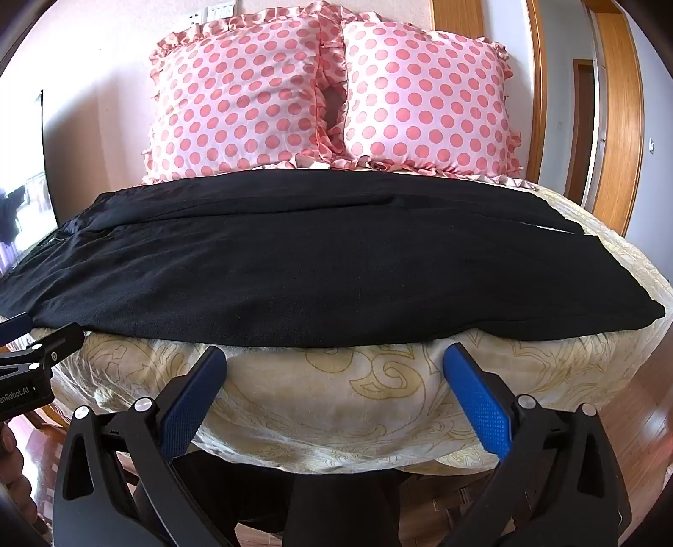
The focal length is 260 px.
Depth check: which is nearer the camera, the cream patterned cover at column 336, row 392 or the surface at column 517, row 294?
the cream patterned cover at column 336, row 392
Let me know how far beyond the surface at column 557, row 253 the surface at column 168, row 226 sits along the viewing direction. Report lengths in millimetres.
52 millimetres
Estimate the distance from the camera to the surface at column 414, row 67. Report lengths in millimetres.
379 millimetres
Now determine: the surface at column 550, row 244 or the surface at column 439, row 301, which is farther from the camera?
the surface at column 550, row 244
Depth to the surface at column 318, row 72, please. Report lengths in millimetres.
446 millimetres
